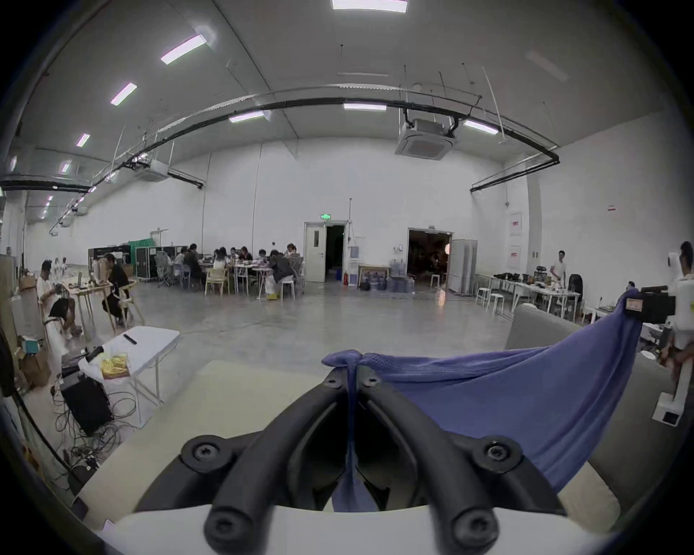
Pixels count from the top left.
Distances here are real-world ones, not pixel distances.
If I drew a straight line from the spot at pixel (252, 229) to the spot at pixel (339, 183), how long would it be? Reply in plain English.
The distance is about 3.53 m.
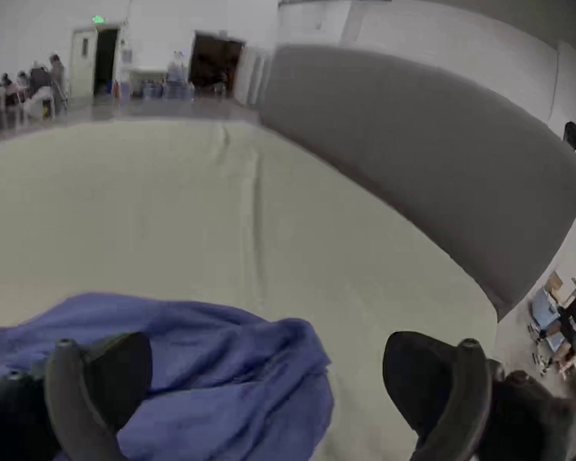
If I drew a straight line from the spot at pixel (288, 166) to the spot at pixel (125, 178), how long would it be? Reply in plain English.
The distance is about 0.50 m.
